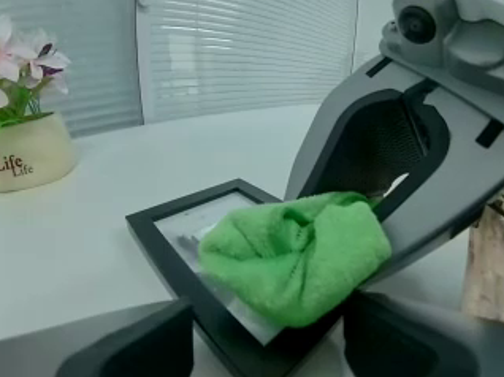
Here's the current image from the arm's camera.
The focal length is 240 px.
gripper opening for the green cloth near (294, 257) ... 4.5 centimeters
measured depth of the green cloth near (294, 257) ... 8.5 centimeters
